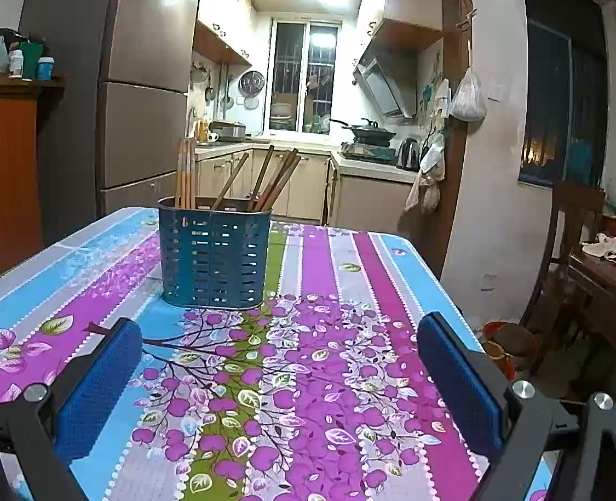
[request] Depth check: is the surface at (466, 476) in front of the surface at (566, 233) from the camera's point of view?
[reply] Yes.
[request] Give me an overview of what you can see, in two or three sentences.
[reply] My two gripper fingers are over a table with a colourful striped and floral covering, on which a holder with several sticks stands. Behind it is a kitchen with a fridge, light-coloured cabinets, a stove with a pan on it and a window. On the right are a wall with a dark window and some dark wooden furniture.
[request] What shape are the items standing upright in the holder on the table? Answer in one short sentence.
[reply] They are long, thin and straight, like sticks.
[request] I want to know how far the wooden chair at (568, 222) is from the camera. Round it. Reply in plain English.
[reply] From the viewpoint of this photo, the wooden chair at (568, 222) is 5 ft away.
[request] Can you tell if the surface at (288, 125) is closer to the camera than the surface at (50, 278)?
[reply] No.
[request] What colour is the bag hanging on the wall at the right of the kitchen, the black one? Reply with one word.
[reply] White
